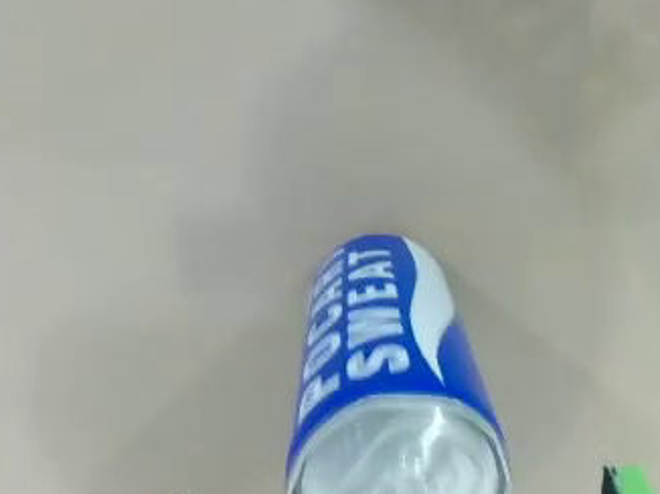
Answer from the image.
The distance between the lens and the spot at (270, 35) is twenty-five centimetres.
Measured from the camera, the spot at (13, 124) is twenty-six centimetres away.
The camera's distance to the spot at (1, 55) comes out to twenty-five centimetres.
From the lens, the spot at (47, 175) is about twenty-seven centimetres away.
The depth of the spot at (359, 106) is twenty-six centimetres.
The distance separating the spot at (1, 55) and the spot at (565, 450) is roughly twenty-eight centimetres.
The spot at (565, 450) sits thirty centimetres from the camera.
